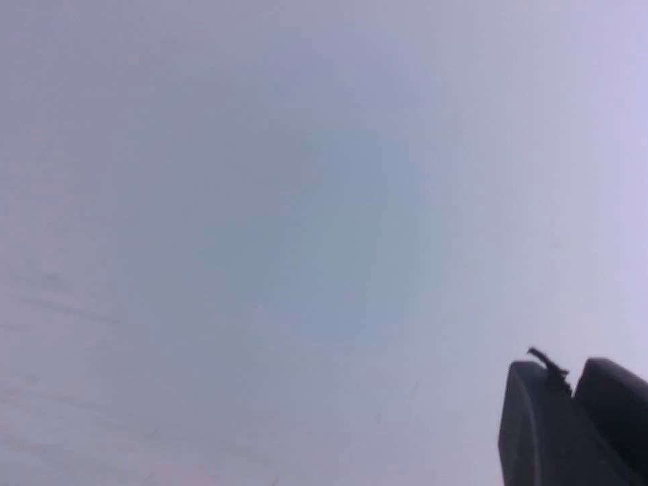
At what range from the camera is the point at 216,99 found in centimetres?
48.2

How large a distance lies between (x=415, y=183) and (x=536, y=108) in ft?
0.354

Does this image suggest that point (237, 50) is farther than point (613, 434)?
Yes

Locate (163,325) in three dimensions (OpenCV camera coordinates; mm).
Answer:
(-137, 71, 521)

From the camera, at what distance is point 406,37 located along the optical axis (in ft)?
1.532

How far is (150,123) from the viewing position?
48.7cm

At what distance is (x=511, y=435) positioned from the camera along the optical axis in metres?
0.113

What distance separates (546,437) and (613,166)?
443 mm

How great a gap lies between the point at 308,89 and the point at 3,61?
9.47 inches

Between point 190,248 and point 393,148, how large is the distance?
185 mm

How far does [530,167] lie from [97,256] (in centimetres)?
35.9

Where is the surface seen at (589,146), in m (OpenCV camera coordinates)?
(0.207, -0.075, 0.477)

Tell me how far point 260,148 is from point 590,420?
0.416 m

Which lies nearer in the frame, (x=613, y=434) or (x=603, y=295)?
(x=613, y=434)

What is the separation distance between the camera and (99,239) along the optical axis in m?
0.507

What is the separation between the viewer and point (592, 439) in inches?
3.52

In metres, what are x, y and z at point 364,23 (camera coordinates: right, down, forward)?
(0.031, -0.167, 0.466)

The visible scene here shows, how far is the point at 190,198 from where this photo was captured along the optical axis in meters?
0.497

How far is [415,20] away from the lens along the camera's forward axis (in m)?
0.464

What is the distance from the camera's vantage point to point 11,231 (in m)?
0.509

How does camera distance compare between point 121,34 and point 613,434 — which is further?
point 121,34
